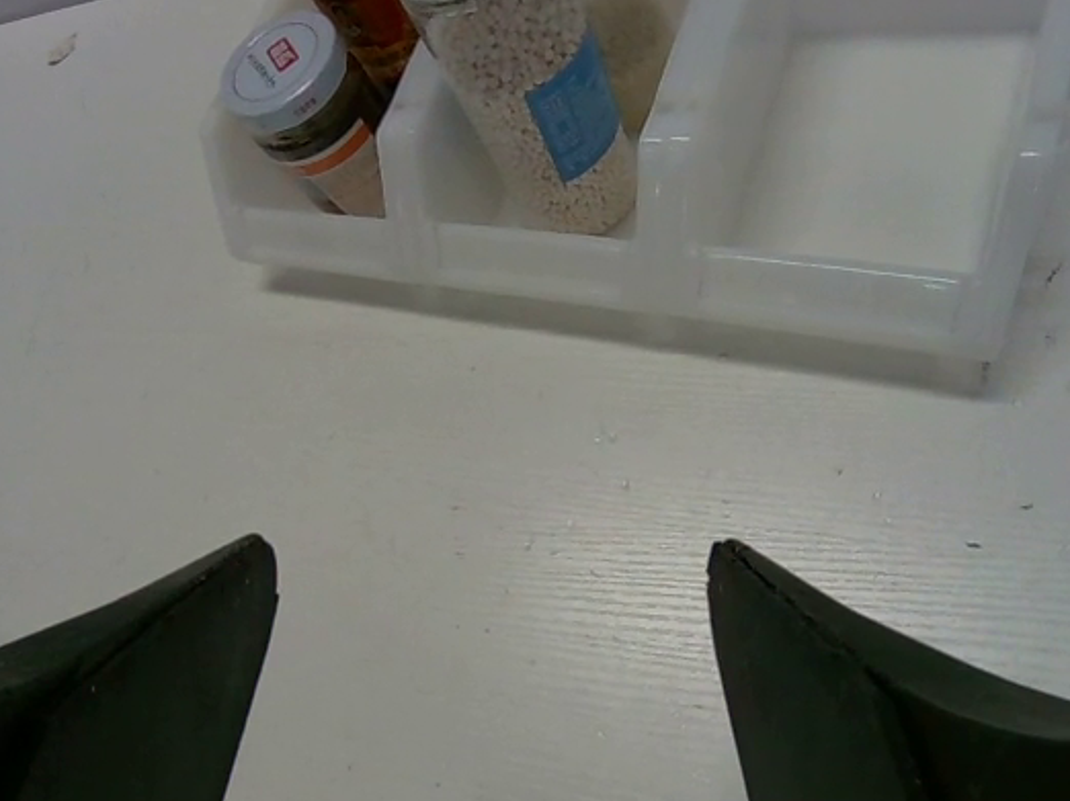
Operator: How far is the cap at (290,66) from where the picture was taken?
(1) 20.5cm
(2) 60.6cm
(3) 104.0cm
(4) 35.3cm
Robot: (4)
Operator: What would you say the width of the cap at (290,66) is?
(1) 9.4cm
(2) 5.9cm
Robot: (2)
